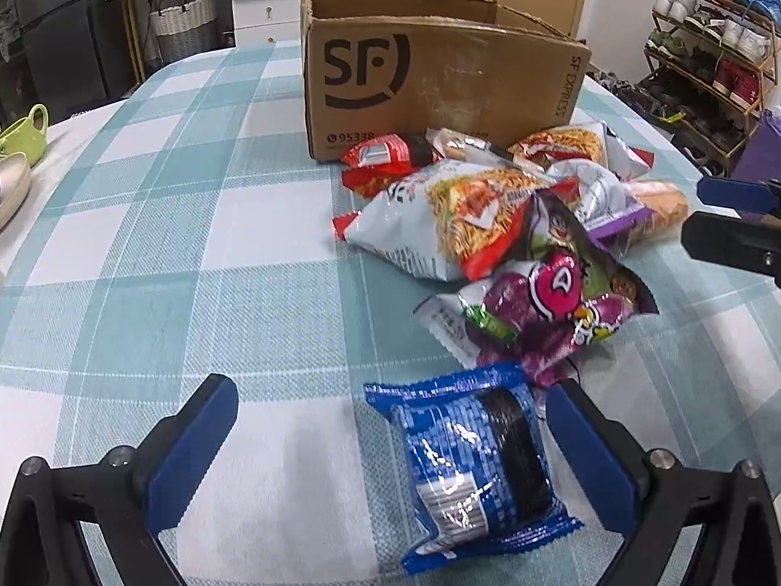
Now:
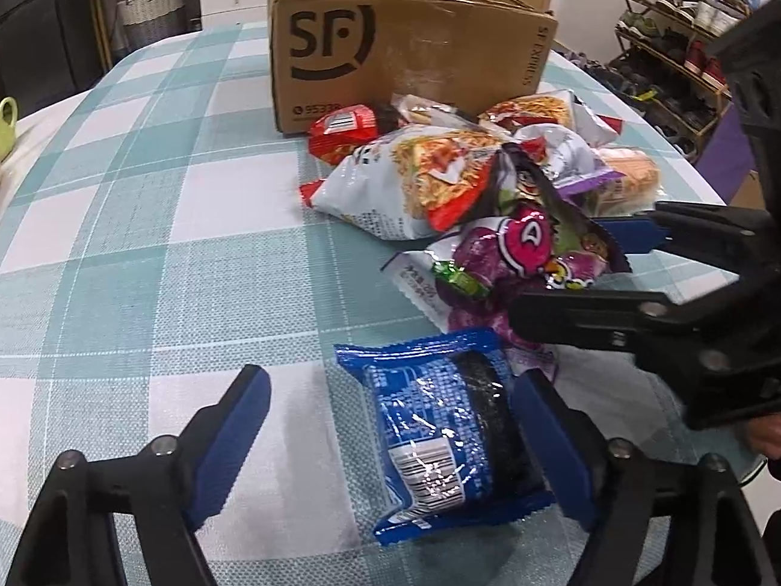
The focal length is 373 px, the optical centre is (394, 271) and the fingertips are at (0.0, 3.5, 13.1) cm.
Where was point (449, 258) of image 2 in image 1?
[481, 302]
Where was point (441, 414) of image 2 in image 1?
[466, 451]
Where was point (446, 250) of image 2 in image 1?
[477, 294]
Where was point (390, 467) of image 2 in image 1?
[417, 501]
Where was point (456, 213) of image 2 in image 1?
[489, 260]
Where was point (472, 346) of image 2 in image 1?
[499, 382]
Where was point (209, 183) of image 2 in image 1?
[242, 210]
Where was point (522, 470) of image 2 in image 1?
[545, 501]
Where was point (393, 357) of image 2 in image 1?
[420, 395]
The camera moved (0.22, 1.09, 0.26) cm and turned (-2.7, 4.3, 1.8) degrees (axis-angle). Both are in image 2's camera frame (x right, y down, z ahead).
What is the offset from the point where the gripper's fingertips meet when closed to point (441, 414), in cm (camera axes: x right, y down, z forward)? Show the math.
Same point in image 1: (466, 451)
Lens distortion: too large to triangulate
Depth by eye ≈ 12.1 cm
Right of the camera ≈ 1.6 cm
Down from the camera ≈ 4.9 cm
From the fingertips = (right, down, depth) − fingertips = (1.6, 4.9, 12.1) − (0.0, 3.5, 13.1) = (1.6, 1.4, -1.0) cm
Between the fingers? maybe
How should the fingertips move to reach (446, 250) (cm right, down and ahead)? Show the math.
Same point in image 1: (477, 294)
Lens distortion: small
Without the rotation = (477, 294) rotated by (2.7, -4.3, -1.8) degrees = (448, 274)
Shift in y = 274 − 250 = 24 px
Pixels from centre = 274 − 271 = 3 px
Depth = (focal length × move down − pixels from centre × move ahead) / shift = (373 × 1.09 − 3 × 0.26) / 24 = (406.57 − 0.78) / 24 = 405.79 / 24 = 16.9 cm
Right of the camera = (x − centre x) × depth / focal length = (446 − 394) × 16.9 / 373 = 2.4 cm
Down from the camera = (y − centre y) × depth / focal length = (250 − 271) × 16.9 / 373 = -1.0 cm
From the fingertips = (right, down, depth) − fingertips = (2.4, -1.0, 16.9) − (0.0, 3.5, 13.1) = (2.4, -4.5, 3.8) cm
Between the fingers? no
